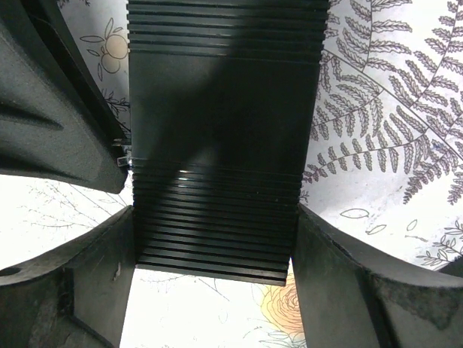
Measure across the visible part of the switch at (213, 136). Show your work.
Physical span ≈ 6.4 cm
Edges: (132, 136), (309, 136)
Span in the image = 309 − 132 = 177 px
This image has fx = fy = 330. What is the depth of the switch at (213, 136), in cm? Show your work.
Depth = focal length × physical span ÷ span in the image = 330 × 6.4 ÷ 177 = 11.9 cm
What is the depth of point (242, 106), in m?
0.113
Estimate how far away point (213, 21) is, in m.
0.105
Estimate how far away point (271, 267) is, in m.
0.131
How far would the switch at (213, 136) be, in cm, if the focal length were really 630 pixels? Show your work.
Depth = focal length × physical span ÷ span in the image = 630 × 6.4 ÷ 177 = 22.8 cm
